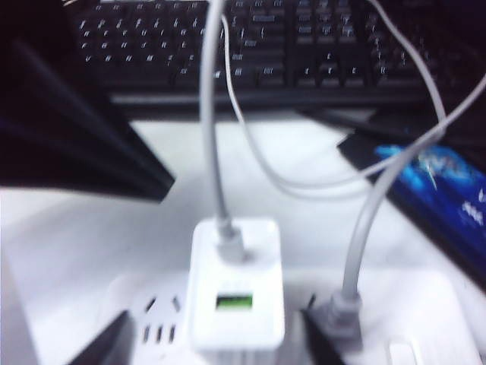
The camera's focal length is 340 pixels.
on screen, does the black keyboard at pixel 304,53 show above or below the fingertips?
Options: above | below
above

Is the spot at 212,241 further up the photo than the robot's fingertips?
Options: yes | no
yes

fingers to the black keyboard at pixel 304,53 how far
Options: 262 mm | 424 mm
262 mm

